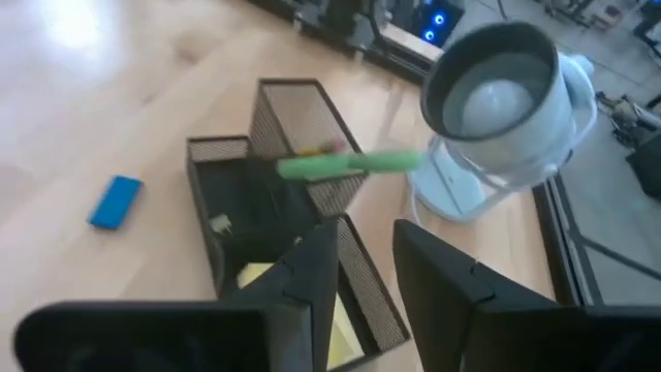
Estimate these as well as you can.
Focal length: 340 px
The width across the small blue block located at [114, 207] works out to 2 cm.
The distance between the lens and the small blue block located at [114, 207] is 26 cm.
